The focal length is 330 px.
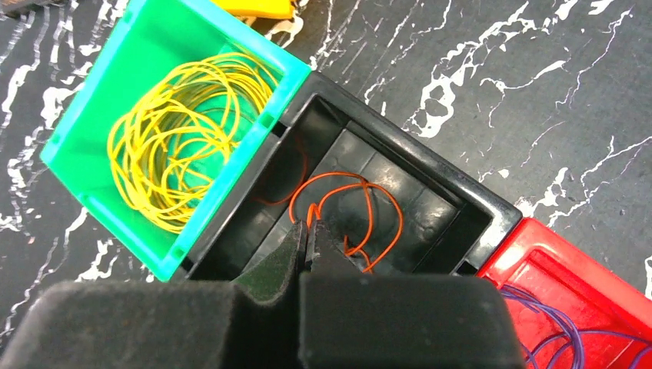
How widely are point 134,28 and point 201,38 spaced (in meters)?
0.047

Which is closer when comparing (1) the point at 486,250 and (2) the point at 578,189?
(1) the point at 486,250

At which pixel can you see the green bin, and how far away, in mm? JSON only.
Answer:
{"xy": [77, 100], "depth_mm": 204}

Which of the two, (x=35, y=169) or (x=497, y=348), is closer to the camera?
(x=497, y=348)

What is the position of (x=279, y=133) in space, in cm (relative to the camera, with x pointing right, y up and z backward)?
(-2.5, 2.9, -17.5)

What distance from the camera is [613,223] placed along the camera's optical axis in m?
0.201

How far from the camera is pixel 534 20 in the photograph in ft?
0.705

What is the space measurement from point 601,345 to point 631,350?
14 mm

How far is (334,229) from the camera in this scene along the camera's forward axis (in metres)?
0.240

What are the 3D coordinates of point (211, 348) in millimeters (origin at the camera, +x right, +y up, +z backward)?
(-11, -15, -31)

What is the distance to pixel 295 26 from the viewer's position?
0.838ft

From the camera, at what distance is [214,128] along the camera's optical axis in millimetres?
235

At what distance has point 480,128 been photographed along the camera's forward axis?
0.221 m

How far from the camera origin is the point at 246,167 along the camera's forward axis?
17.5 cm

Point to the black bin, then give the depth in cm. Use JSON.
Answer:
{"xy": [431, 154], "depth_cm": 15.5}

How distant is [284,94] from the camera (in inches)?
6.70

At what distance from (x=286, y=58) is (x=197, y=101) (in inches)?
4.52

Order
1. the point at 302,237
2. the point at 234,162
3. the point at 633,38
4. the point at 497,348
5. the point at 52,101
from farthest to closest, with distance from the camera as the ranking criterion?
the point at 52,101, the point at 633,38, the point at 234,162, the point at 302,237, the point at 497,348

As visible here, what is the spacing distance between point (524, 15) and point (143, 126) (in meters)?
0.272
